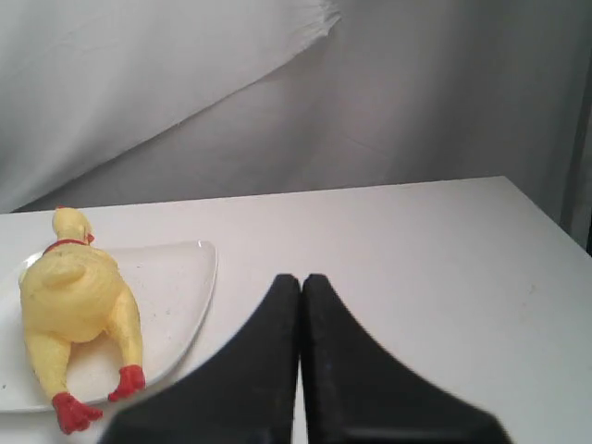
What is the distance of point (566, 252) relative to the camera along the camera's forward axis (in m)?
0.496

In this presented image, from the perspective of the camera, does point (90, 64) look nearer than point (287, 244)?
No

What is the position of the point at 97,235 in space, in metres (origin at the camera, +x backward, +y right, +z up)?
(-0.613, -0.264, -0.042)

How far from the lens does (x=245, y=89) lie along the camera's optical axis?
875mm

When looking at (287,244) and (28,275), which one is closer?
(28,275)

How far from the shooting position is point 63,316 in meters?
0.357

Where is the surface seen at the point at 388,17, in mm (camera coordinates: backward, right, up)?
(-801, 164, 326)

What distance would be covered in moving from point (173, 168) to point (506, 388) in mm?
759

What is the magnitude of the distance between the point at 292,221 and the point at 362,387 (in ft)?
1.778

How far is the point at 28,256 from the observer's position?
0.573 m

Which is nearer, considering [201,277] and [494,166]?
[201,277]

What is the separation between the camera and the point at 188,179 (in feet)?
3.152

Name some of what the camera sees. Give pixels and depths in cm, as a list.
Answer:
- chicken (69, 296): 35.6 cm
- plate (180, 278): 50.2 cm

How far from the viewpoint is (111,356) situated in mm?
400

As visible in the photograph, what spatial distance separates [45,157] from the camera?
36.15 inches

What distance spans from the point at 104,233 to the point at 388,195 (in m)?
0.396

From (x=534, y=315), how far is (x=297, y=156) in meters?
0.608

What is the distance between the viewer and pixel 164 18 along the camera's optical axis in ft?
2.605
